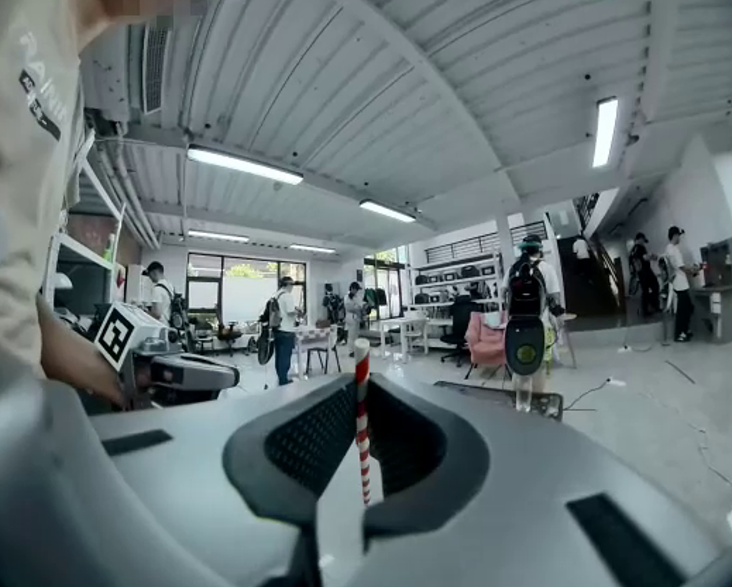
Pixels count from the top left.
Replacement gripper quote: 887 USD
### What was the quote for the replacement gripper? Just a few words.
887 USD

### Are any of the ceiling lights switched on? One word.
Yes

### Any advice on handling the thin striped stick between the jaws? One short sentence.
Grip it lightly so it doesn't get crushed or bent.

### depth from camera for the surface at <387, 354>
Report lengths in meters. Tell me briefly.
Estimated at 4.47 m.

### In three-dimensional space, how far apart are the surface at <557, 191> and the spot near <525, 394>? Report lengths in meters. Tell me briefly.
4.25 m or so.

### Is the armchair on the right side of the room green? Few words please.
No, it's pink.

